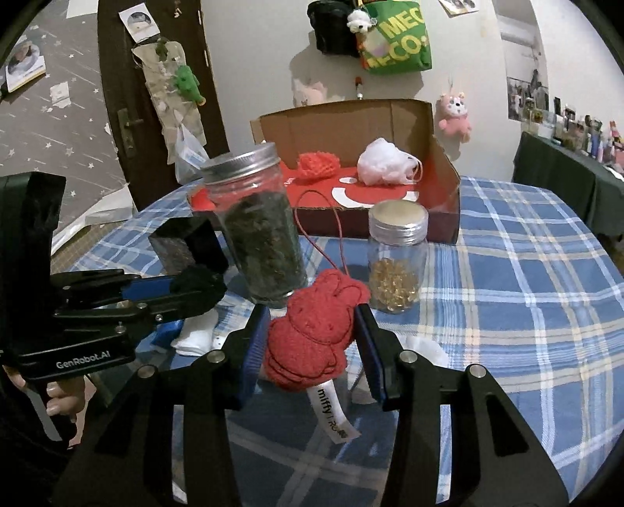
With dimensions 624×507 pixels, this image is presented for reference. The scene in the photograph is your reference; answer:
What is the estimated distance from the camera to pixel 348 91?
107.9 cm

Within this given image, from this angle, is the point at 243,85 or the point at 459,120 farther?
the point at 243,85

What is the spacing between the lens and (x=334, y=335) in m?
0.105

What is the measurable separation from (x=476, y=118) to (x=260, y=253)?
4.360 ft

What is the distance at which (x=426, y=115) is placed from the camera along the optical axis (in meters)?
0.354

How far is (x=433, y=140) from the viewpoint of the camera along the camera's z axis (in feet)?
1.082

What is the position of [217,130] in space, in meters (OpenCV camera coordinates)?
(-0.627, -0.800, 1.408)

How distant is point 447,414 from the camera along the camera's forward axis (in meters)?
0.100

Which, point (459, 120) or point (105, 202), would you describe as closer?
point (105, 202)

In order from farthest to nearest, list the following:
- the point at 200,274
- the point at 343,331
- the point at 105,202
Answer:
the point at 105,202 → the point at 200,274 → the point at 343,331

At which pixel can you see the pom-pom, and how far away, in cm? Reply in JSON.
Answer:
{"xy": [199, 279], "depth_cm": 15.7}

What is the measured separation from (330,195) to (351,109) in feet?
0.648

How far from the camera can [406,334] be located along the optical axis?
0.510 ft

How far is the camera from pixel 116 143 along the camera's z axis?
769 millimetres

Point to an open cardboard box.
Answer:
[445, 167]

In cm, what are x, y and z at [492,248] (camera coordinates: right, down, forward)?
(20.0, 0.0, 20.9)

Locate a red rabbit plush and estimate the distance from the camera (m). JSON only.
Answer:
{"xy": [312, 335], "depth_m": 0.105}

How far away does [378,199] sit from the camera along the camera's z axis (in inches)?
13.30

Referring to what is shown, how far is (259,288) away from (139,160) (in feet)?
3.899

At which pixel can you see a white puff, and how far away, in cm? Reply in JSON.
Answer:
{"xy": [384, 162], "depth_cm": 34.5}

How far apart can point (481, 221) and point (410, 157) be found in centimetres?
16.3
